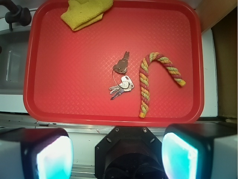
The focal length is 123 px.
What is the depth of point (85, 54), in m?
0.295
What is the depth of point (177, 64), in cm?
28.6
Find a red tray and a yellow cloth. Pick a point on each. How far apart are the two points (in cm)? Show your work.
Red tray: at (74, 74), depth ~ 29.3 cm
Yellow cloth: at (85, 12), depth ~ 28.2 cm
Offset in the image plane ~ 14.9 cm
Depth offset = 29.3 - 28.2 = 1.1 cm
Distance = sqrt(offset in the image plane**2 + depth offset**2) = sqrt(14.9**2 + 1.1**2) = 14.9 cm
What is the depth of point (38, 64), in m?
0.297
